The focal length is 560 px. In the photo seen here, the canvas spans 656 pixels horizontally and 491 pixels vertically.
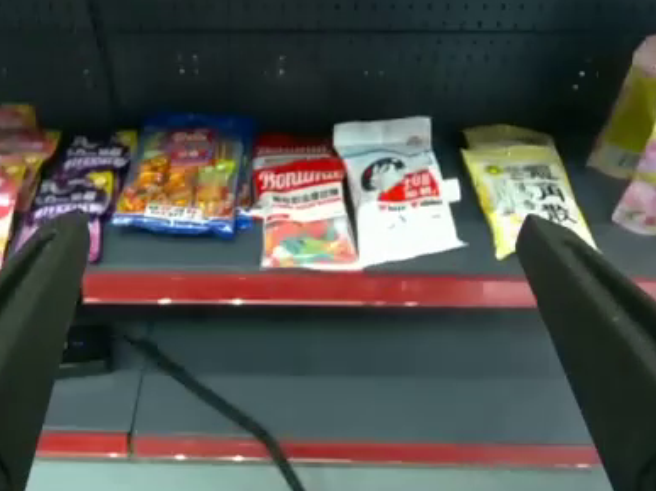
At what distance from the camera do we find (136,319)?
3.439 ft

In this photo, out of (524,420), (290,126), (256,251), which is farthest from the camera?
(524,420)

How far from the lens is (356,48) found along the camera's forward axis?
78.2 cm

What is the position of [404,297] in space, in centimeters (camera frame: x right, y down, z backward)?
(9.3, 6.5, -70.9)

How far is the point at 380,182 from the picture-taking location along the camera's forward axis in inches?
29.00

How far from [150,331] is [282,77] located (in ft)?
1.772

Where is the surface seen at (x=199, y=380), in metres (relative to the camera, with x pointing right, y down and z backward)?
(-0.231, 0.243, -0.976)

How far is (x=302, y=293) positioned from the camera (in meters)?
0.686

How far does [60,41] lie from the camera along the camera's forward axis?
2.414ft

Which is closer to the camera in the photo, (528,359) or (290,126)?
(290,126)

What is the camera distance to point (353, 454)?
95.6cm

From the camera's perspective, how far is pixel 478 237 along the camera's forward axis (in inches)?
29.19

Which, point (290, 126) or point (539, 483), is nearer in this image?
point (290, 126)

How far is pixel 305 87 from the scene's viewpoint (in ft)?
2.687

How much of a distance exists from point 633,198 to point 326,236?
399 mm

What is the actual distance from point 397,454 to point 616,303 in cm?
92.9

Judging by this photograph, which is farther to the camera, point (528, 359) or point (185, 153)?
point (528, 359)

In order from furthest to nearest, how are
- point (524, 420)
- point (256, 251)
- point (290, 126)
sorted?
point (524, 420)
point (290, 126)
point (256, 251)

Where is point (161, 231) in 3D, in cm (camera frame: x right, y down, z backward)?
(-20.9, -1.7, -68.4)

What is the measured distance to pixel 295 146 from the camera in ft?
2.691

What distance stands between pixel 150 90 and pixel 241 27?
0.167 m

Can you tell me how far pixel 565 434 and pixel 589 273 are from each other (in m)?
1.000

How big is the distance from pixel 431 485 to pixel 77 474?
623 mm
